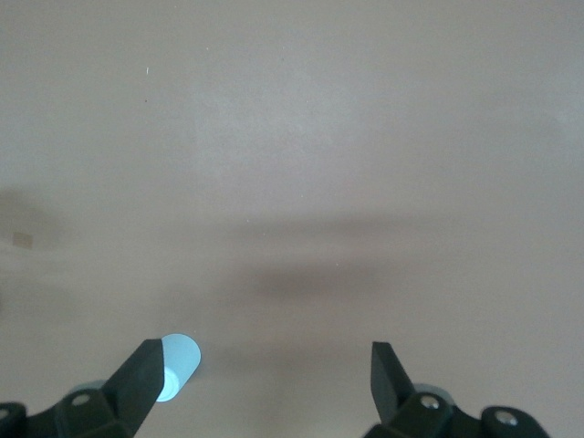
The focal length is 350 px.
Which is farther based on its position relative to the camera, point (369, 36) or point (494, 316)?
point (494, 316)

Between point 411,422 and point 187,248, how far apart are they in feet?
1.631

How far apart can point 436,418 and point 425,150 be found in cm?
48.8

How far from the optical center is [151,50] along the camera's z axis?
0.505 m

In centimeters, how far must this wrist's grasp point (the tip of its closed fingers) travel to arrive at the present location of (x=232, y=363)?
46.5

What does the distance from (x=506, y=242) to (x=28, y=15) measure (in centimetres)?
78.4

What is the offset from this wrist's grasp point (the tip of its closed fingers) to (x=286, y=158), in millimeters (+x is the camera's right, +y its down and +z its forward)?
(-2, -153, 367)

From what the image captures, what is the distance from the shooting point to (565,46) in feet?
1.668

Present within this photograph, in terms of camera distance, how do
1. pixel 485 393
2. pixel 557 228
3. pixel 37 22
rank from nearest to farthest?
pixel 37 22 < pixel 557 228 < pixel 485 393

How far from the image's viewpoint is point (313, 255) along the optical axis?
55.5 centimetres

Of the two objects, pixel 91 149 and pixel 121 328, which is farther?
pixel 121 328

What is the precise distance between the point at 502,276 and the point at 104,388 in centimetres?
60.1

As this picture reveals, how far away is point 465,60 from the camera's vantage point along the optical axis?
1.675ft

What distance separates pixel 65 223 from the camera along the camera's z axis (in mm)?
544

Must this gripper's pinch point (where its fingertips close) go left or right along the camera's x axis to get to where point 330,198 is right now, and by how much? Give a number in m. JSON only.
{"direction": "right", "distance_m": 0.067}

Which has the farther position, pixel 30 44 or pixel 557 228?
pixel 557 228

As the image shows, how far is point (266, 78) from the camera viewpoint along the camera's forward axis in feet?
1.683

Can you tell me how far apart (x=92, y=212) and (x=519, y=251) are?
673 millimetres

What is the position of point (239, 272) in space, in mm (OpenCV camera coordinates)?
(-86, 82, 559)

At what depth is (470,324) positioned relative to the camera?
0.576m

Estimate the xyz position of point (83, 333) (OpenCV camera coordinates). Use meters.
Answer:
(-0.345, 0.185, 0.573)

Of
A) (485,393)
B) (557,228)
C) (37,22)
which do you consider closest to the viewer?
(37,22)

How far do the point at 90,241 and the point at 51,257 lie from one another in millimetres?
70

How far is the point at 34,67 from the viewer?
0.507 metres

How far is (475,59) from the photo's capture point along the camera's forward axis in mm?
510

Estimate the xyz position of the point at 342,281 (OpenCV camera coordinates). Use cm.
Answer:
(7.7, 9.7, 56.3)

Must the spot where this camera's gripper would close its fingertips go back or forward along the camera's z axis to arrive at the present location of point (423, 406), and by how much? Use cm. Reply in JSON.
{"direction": "back", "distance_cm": 6.2}
